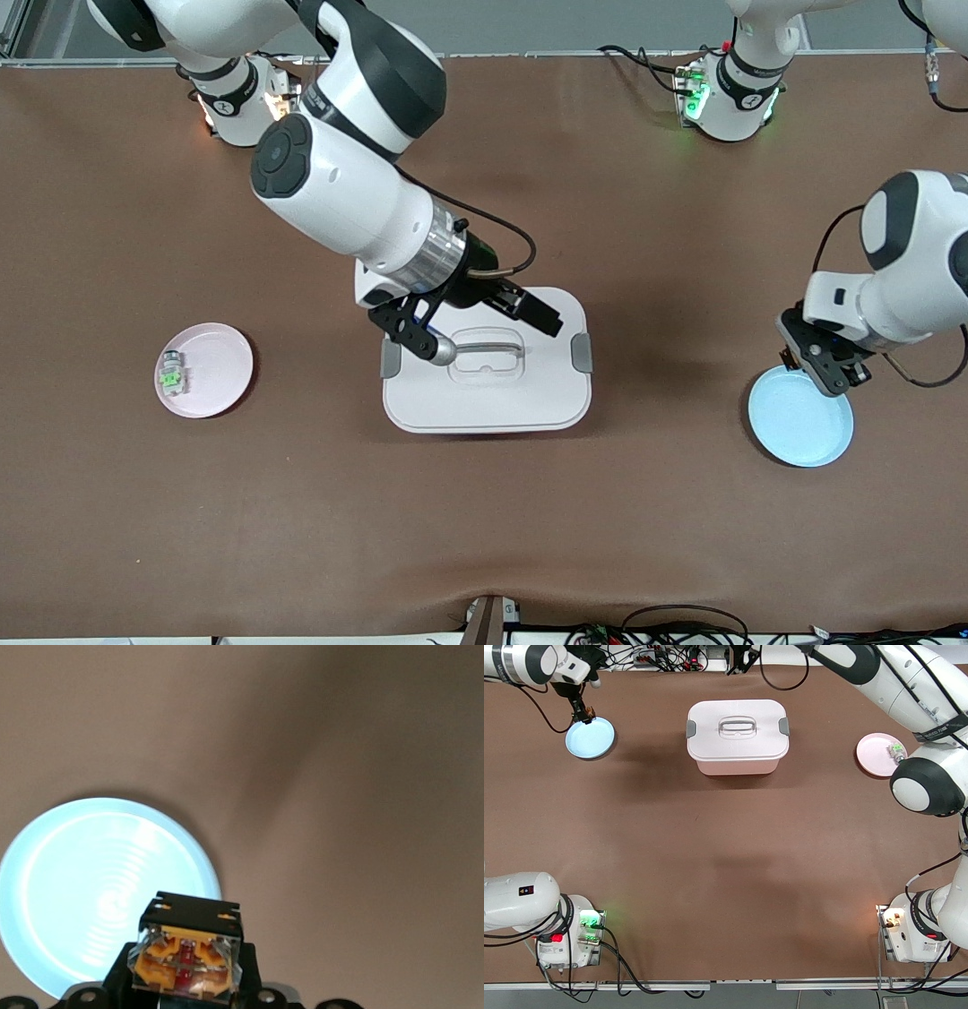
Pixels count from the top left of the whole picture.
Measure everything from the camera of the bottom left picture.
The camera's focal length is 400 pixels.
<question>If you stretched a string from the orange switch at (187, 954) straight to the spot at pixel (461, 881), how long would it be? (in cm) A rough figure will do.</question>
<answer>31 cm</answer>
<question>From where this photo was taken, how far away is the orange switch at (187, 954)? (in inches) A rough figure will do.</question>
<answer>5 in</answer>
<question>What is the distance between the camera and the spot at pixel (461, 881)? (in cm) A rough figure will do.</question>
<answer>36 cm</answer>
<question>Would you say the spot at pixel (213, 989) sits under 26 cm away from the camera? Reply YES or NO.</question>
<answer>YES</answer>
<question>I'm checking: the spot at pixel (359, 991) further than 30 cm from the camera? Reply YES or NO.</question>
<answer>YES</answer>
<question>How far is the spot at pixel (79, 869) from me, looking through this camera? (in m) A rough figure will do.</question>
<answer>0.32 m</answer>
